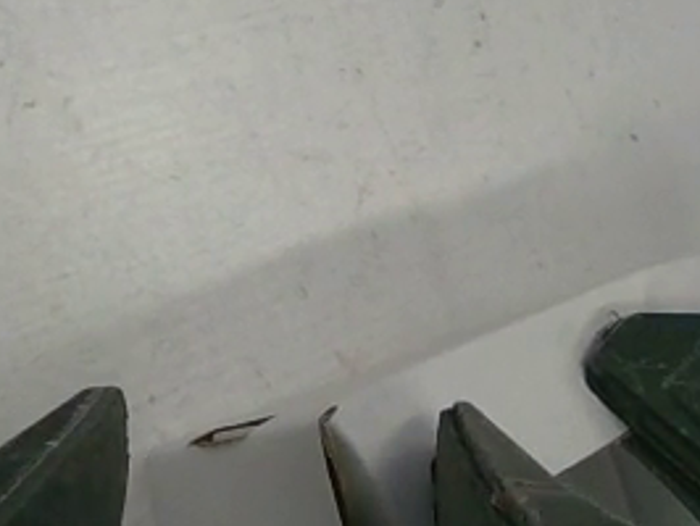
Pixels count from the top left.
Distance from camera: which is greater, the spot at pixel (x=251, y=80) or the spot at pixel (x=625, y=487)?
spot at pixel (x=625, y=487)
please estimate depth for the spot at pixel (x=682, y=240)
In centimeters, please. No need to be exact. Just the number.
35
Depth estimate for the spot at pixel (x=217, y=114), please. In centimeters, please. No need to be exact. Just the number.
24
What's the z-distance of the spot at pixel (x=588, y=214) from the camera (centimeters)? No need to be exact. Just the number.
32
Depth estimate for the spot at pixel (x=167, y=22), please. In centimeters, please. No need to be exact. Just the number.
24
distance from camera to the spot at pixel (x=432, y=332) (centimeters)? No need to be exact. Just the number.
27
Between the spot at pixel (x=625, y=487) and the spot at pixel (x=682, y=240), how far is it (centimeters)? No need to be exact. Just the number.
9
